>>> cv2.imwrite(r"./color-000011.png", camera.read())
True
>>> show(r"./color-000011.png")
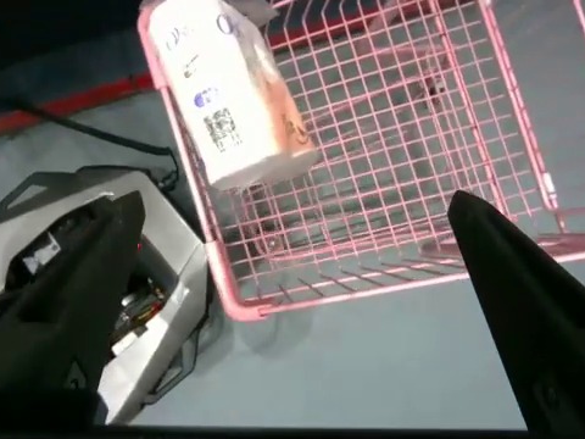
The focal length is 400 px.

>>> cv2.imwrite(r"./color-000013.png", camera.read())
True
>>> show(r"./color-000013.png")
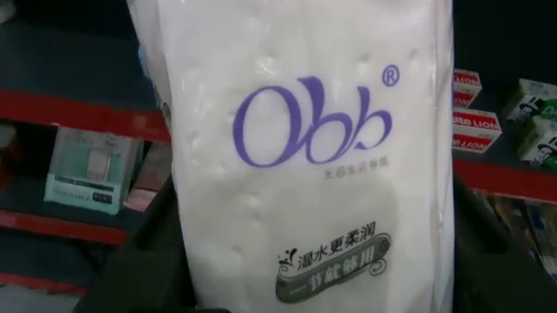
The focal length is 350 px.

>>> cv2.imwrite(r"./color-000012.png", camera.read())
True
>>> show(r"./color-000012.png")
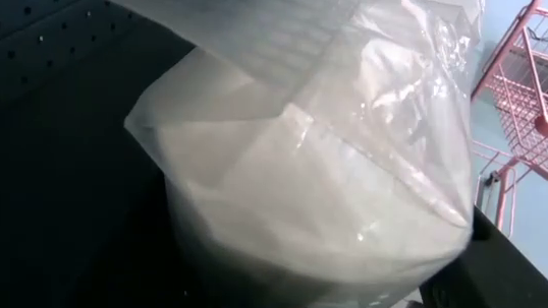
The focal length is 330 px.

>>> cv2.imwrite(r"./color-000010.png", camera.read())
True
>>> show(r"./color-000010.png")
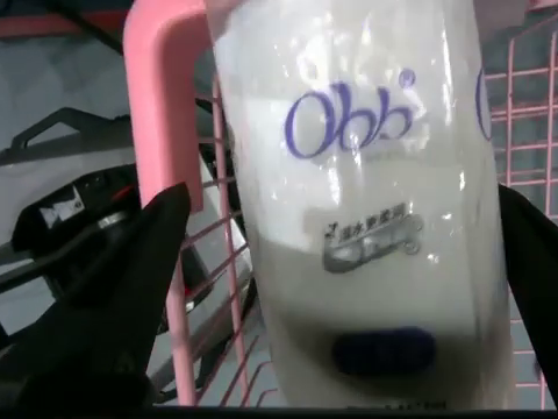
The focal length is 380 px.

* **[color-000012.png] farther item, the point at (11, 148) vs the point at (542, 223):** point at (542, 223)
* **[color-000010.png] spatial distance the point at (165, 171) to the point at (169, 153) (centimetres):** 0.7
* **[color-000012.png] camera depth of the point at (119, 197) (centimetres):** 24.3
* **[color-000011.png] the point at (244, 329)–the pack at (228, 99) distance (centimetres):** 81.7
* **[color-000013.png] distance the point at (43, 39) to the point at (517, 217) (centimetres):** 104.7
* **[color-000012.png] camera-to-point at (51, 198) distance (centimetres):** 23.2
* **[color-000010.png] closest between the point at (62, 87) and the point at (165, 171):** point at (165, 171)
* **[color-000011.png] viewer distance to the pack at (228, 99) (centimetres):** 32.6
